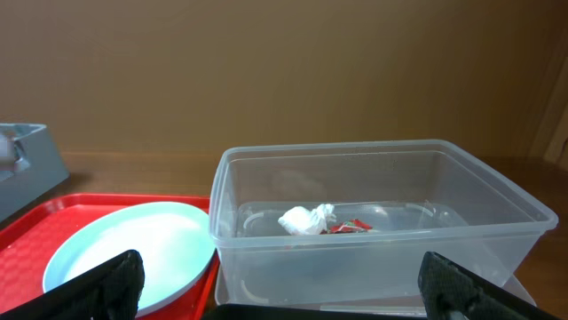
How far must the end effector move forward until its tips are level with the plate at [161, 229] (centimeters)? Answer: 23.8 centimeters
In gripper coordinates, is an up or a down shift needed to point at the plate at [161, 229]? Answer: down
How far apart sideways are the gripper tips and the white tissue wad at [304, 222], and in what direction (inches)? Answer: 1.1 inches right
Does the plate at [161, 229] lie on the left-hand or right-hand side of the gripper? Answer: left
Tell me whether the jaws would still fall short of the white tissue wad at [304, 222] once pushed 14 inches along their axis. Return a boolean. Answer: false
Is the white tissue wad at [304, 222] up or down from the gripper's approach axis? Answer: down
